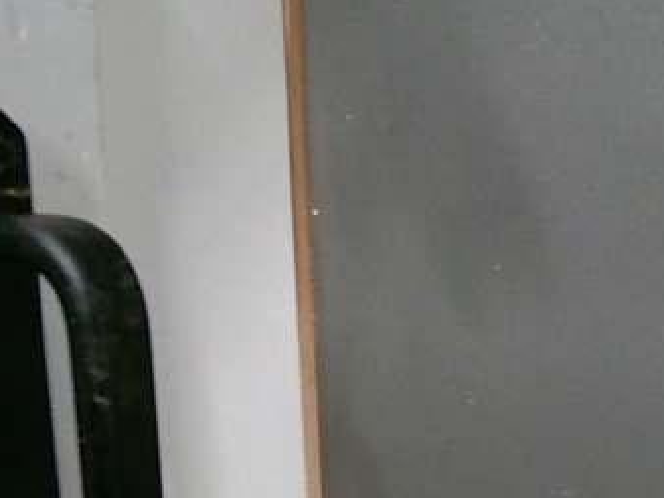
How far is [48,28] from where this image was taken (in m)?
0.17

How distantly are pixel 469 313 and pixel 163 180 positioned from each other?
0.371ft

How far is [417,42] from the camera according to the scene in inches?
10.31

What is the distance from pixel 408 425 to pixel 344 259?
2.52 inches

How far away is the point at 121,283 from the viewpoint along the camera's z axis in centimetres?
11.8

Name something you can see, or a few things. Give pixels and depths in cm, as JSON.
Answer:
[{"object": "black bar handle", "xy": [117, 431], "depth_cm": 11.4}, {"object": "drawer", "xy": [204, 331], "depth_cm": 21.9}]

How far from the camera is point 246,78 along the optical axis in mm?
242

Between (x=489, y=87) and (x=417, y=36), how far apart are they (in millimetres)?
30

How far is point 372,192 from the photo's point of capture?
10.72 inches

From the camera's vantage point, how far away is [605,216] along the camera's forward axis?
0.24 meters

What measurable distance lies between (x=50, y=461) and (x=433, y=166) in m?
0.16

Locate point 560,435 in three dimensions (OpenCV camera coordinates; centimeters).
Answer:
(7.7, 6.3, 24.9)

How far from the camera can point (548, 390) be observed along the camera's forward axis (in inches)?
9.84

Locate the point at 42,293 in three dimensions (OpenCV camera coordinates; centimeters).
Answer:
(-5.3, 0.9, 14.9)

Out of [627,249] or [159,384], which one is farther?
[627,249]

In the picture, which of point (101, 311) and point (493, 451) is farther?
point (493, 451)

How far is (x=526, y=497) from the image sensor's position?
255 millimetres

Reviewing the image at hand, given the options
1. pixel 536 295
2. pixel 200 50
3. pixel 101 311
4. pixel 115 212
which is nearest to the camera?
pixel 101 311
